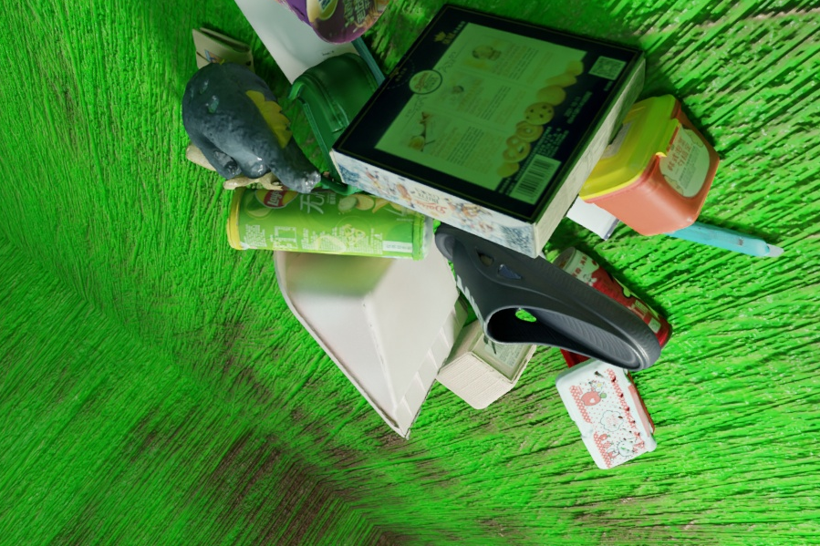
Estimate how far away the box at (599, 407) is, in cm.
102.1
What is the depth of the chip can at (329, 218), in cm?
91.9
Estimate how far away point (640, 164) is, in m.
0.62
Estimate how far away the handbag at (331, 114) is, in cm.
83.6
